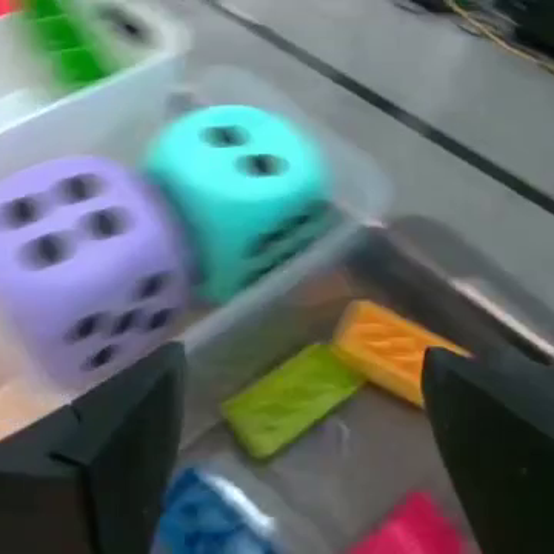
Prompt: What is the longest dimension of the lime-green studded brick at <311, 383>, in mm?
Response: Estimated 67 mm.

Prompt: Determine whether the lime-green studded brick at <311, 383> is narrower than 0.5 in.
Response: No.

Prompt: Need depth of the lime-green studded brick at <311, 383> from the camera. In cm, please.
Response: The depth is 26.1 cm.

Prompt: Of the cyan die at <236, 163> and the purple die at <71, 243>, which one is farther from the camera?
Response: That's the cyan die.

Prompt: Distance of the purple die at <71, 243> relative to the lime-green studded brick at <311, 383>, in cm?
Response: 13.6 cm

